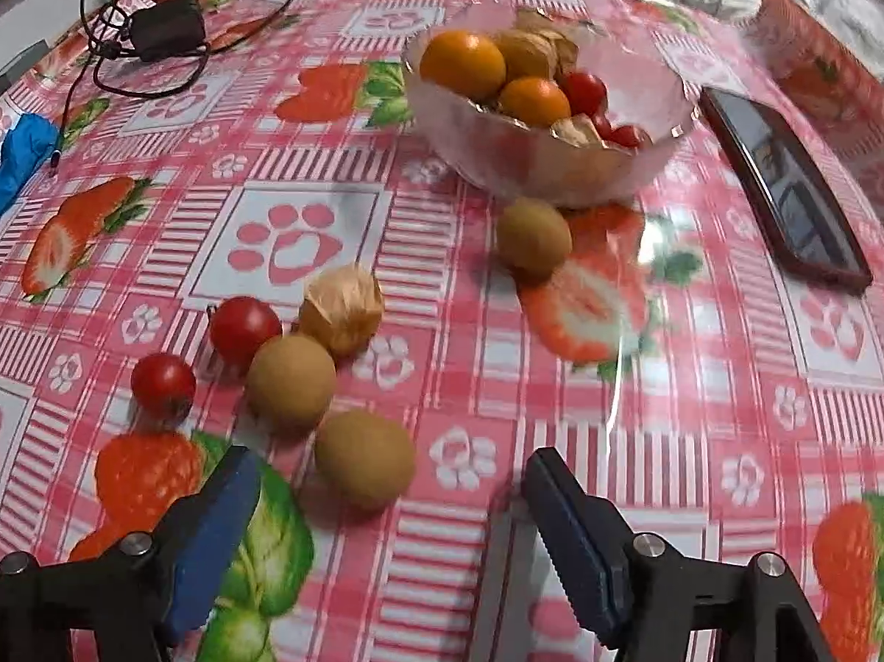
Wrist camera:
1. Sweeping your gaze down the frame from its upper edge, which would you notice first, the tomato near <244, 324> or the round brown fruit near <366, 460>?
The tomato.
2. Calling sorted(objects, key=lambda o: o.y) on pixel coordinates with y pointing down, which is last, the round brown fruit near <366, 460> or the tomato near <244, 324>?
The round brown fruit.
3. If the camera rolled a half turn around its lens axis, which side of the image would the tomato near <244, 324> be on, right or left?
Right.
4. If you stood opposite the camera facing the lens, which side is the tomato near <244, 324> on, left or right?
Right.
